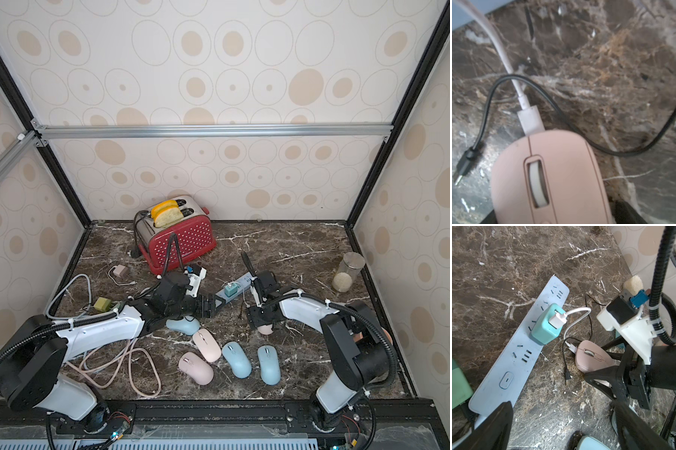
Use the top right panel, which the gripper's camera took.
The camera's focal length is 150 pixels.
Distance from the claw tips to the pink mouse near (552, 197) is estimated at 3.4 cm.
